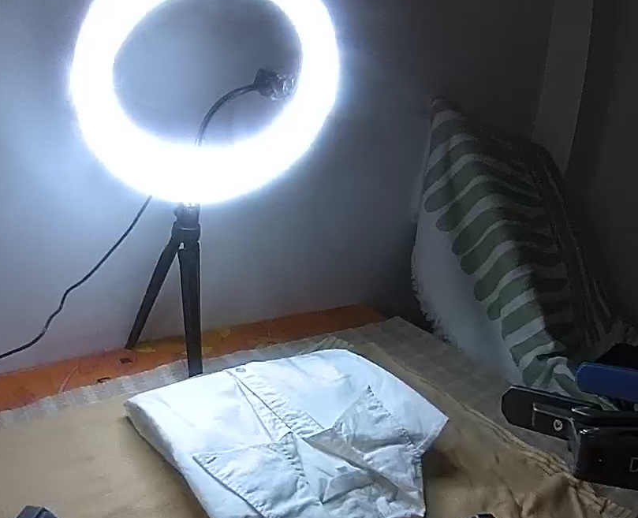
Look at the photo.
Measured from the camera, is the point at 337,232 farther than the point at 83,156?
Yes.
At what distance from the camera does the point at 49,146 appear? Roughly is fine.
Looks like 17 inches.
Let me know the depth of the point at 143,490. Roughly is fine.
About 13 inches from the camera.
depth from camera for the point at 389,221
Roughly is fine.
Around 34 inches.
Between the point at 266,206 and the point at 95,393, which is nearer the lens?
That would be the point at 95,393.
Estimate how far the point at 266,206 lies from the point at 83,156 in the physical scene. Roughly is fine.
About 10 inches, straight-line.
